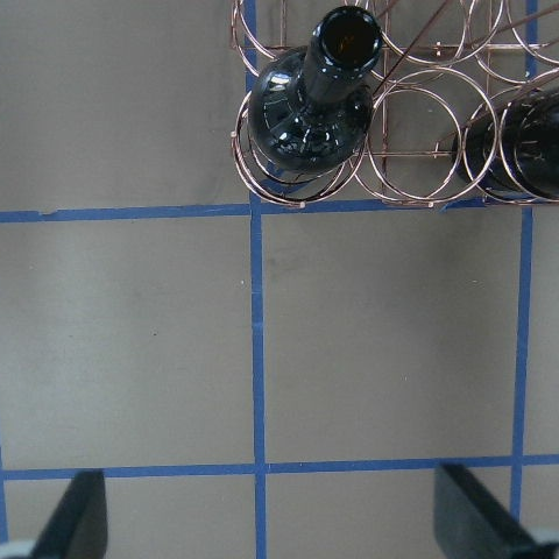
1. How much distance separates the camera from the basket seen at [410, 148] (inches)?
18.2in
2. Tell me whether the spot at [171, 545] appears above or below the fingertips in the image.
below
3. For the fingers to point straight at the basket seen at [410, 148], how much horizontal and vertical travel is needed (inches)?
right 5.7in, up 5.6in
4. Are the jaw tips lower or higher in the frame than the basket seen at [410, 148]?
lower
